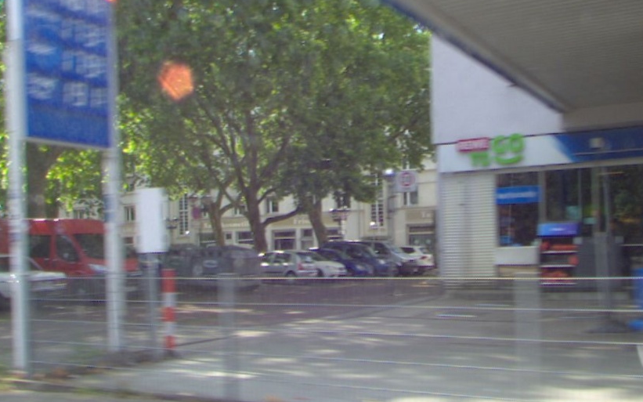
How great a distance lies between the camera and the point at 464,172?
800 inches

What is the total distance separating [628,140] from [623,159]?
1.44 ft

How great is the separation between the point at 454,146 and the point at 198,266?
35.5ft

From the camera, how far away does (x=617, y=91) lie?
16.2 meters

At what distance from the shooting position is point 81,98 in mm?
9005

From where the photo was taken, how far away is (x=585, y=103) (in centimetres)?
1744

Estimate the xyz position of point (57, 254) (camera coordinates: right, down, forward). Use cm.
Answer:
(-767, 150, 2225)

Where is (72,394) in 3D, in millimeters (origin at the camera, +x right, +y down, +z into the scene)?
(-2281, 1709, 6926)

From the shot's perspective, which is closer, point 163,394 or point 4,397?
point 163,394

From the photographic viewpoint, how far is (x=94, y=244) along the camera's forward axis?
23642mm

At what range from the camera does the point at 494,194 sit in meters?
19.9

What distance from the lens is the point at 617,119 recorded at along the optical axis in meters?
17.8

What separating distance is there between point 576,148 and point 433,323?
721 centimetres

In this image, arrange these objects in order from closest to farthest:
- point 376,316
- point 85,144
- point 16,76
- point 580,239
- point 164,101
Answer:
1. point 16,76
2. point 85,144
3. point 376,316
4. point 580,239
5. point 164,101

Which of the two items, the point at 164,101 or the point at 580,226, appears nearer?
the point at 580,226

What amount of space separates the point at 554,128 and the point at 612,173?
6.23 feet

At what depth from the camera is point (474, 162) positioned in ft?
65.3

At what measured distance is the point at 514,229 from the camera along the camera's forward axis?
23189mm

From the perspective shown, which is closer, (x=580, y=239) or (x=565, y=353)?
(x=565, y=353)

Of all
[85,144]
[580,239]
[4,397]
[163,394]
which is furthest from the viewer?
[580,239]

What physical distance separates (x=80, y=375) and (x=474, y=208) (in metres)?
13.9

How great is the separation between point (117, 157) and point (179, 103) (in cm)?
2526

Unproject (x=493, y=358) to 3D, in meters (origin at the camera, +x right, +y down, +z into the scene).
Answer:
(2.10, 1.84, 9.24)
